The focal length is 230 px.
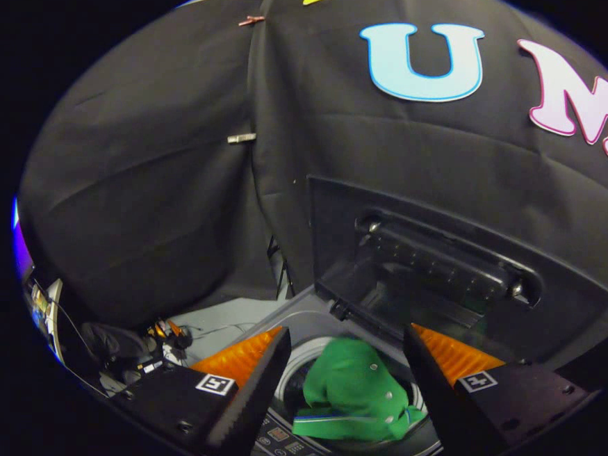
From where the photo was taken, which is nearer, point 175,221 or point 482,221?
point 482,221

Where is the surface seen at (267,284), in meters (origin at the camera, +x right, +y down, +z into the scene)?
(-0.196, 0.325, 1.119)

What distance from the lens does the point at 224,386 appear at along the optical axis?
6.7 cm

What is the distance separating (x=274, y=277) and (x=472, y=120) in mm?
1083

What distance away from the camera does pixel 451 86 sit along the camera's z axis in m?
0.325

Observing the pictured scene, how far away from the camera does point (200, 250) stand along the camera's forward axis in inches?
36.86

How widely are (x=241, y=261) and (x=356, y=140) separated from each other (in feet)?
2.713

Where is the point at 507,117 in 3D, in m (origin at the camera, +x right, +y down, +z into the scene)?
(0.401, -0.284, 0.270)

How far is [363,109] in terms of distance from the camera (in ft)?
1.670

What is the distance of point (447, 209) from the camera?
482 millimetres

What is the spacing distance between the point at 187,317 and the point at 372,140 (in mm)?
1302

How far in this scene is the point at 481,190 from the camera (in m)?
0.396

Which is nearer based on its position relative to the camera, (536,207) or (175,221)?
(536,207)

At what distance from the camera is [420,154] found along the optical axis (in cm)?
47.0

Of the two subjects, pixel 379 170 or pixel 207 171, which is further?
pixel 207 171

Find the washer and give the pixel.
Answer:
[308,326]

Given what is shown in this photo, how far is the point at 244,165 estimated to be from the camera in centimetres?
85.7

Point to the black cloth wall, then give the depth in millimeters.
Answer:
(176,187), 754 millimeters

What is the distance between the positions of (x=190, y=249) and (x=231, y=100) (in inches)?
27.79

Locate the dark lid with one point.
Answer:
[454,270]
